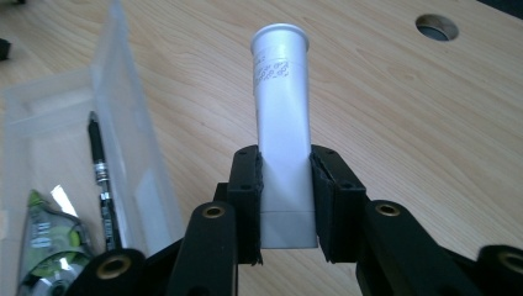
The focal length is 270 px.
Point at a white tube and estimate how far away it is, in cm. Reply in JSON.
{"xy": [291, 183], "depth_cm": 8.8}
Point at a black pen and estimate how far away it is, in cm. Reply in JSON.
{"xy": [110, 222], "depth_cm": 19.2}
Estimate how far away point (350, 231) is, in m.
0.073
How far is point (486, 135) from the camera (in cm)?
24.2
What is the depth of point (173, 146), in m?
0.228
